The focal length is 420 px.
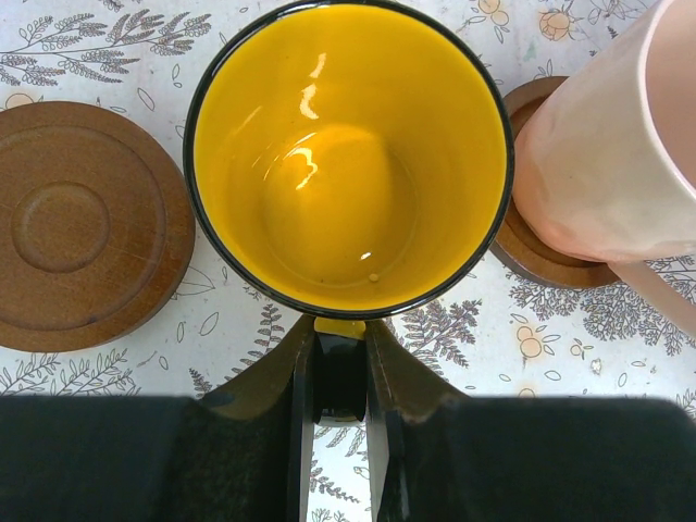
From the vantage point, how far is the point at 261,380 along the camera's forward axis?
0.282ft

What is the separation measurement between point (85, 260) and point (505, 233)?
19.1cm

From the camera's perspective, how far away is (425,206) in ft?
0.561

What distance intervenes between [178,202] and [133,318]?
0.053m

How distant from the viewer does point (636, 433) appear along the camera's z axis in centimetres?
3.2

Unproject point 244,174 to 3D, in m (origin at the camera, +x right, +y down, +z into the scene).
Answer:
(-0.037, -0.032, 0.147)

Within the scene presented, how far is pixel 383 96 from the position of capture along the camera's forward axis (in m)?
0.150

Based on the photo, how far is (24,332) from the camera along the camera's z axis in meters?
0.174

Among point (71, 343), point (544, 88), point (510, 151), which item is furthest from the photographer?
point (544, 88)

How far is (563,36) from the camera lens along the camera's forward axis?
0.755ft

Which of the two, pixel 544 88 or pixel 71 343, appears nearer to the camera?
pixel 71 343

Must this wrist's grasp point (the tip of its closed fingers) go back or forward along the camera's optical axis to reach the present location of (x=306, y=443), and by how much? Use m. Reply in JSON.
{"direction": "back", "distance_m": 0.067}

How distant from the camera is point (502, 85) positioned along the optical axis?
0.223m

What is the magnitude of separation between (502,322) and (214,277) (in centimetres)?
14.1

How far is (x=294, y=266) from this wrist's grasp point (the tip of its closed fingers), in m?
0.040

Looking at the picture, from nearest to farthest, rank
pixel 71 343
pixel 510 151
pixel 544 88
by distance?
pixel 510 151 < pixel 71 343 < pixel 544 88

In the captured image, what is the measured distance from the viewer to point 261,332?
0.195 meters

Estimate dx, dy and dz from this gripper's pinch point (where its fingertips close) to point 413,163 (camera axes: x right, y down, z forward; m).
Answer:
(0.029, -0.060, 0.022)

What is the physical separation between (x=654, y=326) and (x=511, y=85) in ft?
0.485

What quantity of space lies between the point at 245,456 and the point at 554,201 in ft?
0.535

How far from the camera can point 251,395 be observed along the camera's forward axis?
7.7cm

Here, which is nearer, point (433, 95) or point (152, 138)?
point (433, 95)

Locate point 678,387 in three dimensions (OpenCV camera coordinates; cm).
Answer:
(17.0, 6.3, 21.8)

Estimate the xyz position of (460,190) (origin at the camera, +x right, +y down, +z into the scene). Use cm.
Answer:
(3.6, -2.5, 13.7)

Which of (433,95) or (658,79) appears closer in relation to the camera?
(433,95)

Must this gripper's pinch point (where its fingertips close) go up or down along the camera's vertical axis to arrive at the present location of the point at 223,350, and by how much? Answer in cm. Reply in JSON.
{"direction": "down", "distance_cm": 1.9}

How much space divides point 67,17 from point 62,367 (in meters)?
0.163
